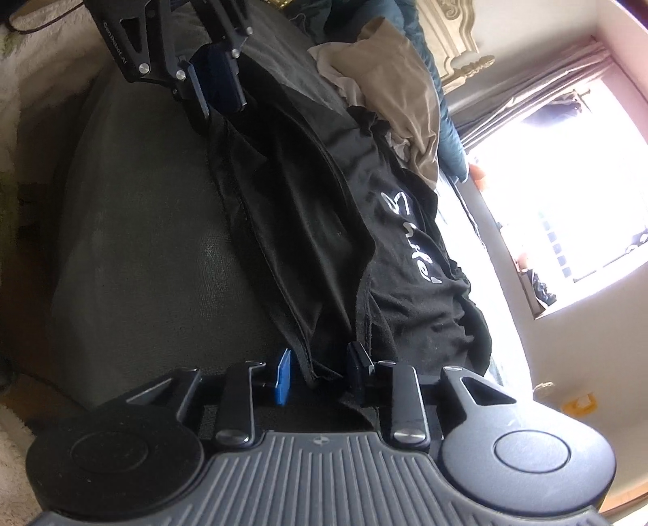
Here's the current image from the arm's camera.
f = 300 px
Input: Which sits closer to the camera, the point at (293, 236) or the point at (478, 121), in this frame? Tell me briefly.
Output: The point at (293, 236), I think.
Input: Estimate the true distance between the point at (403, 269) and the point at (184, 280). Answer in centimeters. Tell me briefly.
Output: Roughly 24.6 cm in a straight line.
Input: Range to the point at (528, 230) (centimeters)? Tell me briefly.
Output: It's roughly 210.3 cm from the lens.
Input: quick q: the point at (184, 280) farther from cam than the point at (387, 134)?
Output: no
